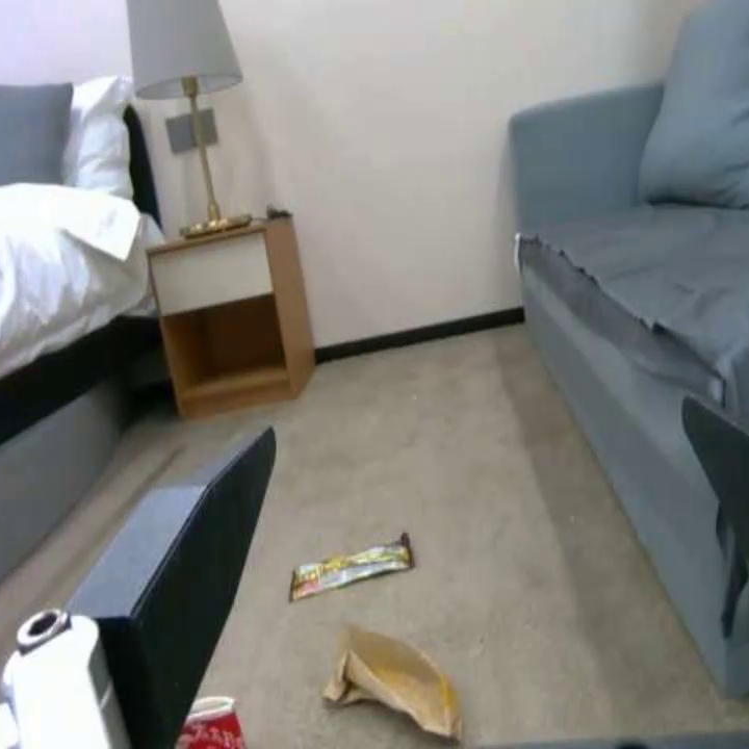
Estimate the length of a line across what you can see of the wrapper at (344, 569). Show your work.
True size ≈ 20.8 cm
Edges: (290, 587), (411, 549)
Apparent size = √((411 − 290)² + (587 − 549)²) = 127 px
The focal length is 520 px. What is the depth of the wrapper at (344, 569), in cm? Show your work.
Depth = focal length × true size / apparent size = 520 × 20.8 / 127 = 85.2 cm
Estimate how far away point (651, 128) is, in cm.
160.7
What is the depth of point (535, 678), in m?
0.629
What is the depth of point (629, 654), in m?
0.634
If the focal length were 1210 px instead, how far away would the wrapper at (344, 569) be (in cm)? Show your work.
Depth = focal length × true size / apparent size = 1210 × 20.8 / 127 = 198.2 cm
